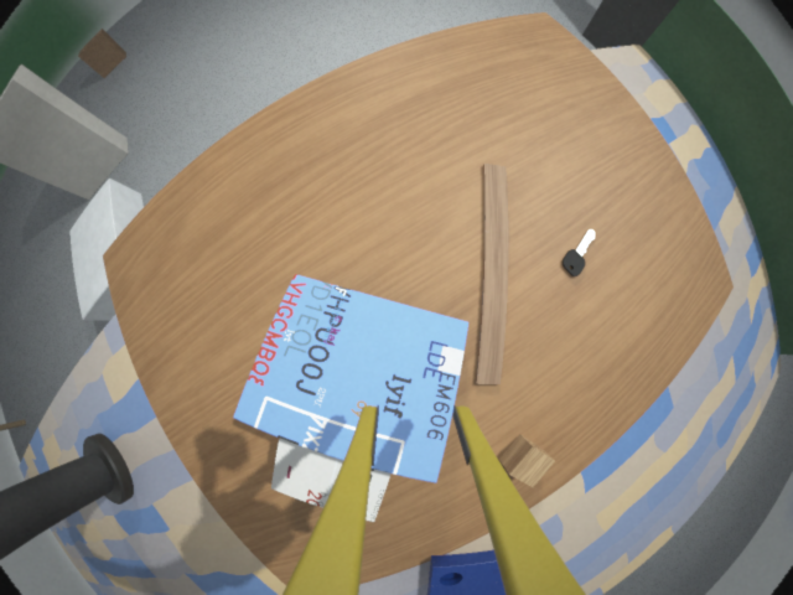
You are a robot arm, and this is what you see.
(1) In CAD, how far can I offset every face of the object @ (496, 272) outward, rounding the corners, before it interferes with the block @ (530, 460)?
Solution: ~5 cm.
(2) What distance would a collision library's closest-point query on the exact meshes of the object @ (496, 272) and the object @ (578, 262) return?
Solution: ~5 cm.
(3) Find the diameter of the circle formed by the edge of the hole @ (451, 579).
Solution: ~2 cm.
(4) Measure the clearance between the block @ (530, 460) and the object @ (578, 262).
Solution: ~13 cm.
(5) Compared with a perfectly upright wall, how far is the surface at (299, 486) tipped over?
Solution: ~90°.
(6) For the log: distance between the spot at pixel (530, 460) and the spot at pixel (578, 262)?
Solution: ~15 cm.
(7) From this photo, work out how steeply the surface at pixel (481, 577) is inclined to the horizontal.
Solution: ~0°.
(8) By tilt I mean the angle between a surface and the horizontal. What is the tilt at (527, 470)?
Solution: ~0°.
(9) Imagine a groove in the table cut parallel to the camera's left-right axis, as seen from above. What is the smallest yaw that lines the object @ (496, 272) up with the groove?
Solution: ~86°.
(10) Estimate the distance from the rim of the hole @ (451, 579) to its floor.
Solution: ~1 cm.
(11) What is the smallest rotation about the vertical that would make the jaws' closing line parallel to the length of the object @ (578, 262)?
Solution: ~51°.
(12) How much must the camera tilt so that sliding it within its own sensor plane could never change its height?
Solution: ~4°.
